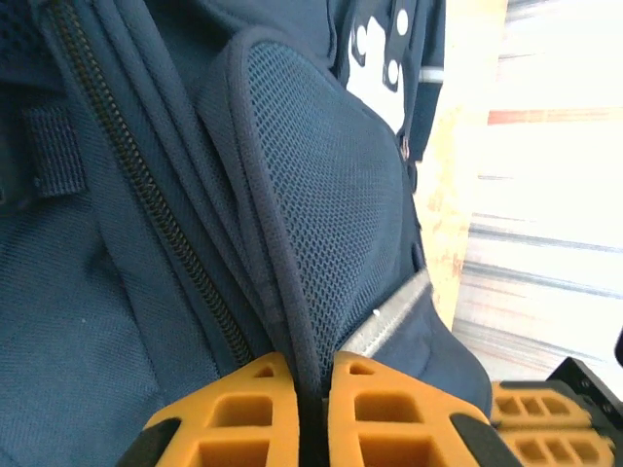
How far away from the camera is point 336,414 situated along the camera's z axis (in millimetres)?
63

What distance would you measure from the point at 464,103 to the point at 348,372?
59.9cm

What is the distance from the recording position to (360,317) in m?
0.100

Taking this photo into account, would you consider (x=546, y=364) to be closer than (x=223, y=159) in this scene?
No

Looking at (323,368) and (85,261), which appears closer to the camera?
(323,368)

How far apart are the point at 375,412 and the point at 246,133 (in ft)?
0.197

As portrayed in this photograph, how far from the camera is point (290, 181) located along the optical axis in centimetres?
8.4

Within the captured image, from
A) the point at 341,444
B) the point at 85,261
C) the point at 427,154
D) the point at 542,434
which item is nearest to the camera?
the point at 341,444

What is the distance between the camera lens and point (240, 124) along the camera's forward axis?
0.077m

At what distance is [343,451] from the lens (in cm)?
5.4

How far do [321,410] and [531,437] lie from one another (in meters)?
0.130

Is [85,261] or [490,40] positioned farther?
[490,40]

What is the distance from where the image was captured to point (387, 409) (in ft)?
0.234

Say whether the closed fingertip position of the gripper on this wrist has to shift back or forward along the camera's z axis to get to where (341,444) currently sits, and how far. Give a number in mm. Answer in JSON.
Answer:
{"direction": "back", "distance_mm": 37}

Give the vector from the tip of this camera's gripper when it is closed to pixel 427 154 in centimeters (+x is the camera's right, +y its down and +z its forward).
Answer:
(15.5, -13.8, 40.6)

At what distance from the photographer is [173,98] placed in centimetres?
8.1

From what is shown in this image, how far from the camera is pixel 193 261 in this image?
9.2 centimetres

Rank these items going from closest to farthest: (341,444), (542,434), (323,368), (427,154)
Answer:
(341,444) → (323,368) → (542,434) → (427,154)

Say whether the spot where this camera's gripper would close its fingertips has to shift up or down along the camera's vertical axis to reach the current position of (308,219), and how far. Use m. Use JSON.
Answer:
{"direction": "up", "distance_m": 0.038}

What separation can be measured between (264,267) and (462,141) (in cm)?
59.9

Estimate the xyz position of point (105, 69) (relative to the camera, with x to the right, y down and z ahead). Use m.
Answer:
(-0.041, -0.033, 0.076)

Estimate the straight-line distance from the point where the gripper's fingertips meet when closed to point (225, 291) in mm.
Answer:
30

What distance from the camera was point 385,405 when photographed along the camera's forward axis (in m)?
0.071

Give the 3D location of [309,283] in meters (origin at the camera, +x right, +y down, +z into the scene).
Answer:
(0.000, 0.011, 0.082)

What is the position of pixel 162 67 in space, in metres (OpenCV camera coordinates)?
(-0.030, -0.035, 0.079)

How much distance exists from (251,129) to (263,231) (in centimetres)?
2.1
